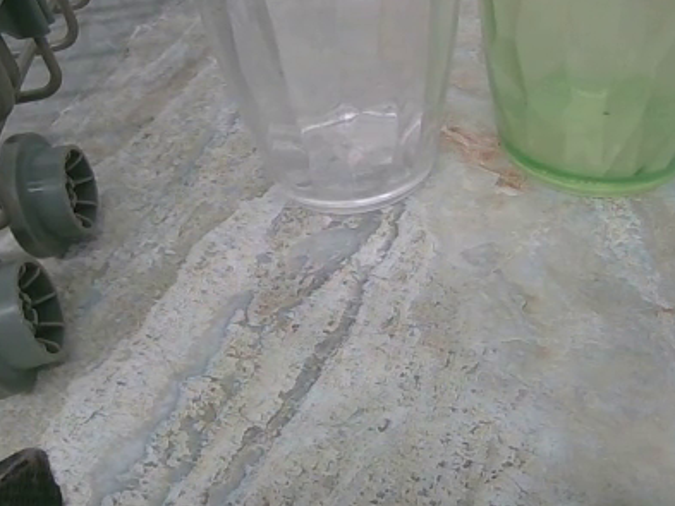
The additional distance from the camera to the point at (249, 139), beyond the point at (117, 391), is 6.8 cm.
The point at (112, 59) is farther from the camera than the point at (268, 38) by 13.4 cm.
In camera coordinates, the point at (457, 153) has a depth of 22.0 cm.
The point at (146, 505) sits 14.8 cm from the camera.
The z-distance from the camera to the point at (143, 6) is 32.4 cm.
